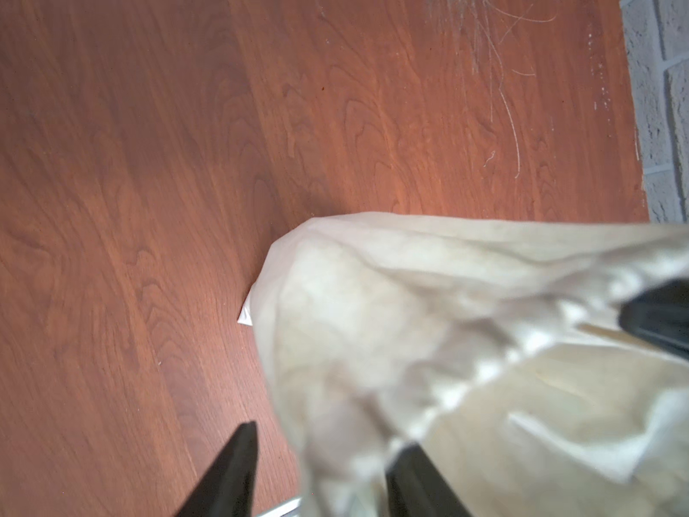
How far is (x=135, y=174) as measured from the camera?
279mm

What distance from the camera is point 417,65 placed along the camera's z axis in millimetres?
383

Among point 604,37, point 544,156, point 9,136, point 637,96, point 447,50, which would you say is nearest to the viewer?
point 9,136

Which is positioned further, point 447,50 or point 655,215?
point 655,215

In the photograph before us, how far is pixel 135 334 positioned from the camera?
279 millimetres

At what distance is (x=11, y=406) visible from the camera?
245mm

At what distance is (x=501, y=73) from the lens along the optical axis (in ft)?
1.393

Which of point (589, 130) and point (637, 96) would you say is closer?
point (589, 130)

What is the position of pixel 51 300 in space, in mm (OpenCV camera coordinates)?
(-282, 38, 256)

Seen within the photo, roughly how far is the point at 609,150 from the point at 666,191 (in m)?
0.153

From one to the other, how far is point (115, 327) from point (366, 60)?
0.396 metres

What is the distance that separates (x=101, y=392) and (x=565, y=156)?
25.99 inches

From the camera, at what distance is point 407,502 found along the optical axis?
68 mm

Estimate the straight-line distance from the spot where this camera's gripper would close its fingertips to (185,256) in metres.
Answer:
0.263

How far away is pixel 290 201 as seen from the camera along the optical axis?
1.082 feet

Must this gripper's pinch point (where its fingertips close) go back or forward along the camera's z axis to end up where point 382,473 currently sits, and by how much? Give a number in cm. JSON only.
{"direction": "back", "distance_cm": 2.6}

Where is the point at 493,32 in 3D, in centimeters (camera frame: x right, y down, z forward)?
(20.0, -28.6, 41.9)

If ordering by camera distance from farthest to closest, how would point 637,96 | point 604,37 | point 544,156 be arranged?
point 637,96, point 604,37, point 544,156

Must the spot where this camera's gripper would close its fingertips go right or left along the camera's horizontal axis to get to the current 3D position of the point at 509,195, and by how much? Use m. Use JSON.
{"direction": "right", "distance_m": 0.238}

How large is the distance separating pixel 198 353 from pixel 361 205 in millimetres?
243

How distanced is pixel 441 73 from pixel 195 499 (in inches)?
18.10

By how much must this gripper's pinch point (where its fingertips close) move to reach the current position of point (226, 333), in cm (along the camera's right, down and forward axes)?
(-12.3, 2.5, 21.4)

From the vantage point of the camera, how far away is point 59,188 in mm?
258

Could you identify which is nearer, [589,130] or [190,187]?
[190,187]

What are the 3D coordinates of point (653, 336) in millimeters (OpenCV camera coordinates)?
(73, 17, 75)

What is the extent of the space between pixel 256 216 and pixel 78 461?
0.956ft

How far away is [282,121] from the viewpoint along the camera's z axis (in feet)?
1.074
